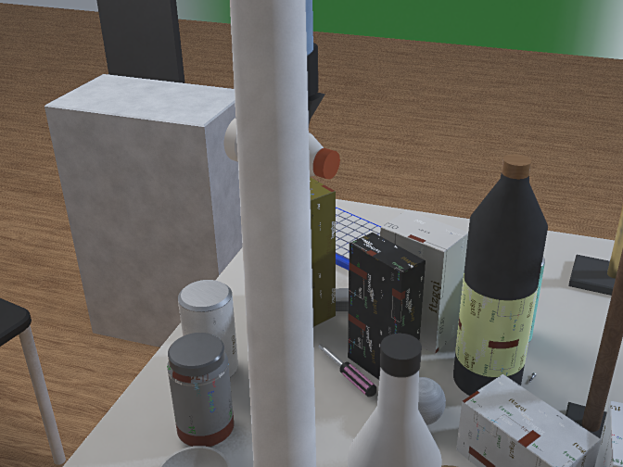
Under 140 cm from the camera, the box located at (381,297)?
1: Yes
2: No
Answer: 1
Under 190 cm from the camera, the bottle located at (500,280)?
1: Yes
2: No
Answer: 1
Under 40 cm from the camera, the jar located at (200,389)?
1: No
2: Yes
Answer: 1
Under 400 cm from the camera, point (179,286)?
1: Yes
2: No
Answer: 1
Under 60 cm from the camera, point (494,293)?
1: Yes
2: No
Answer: 2
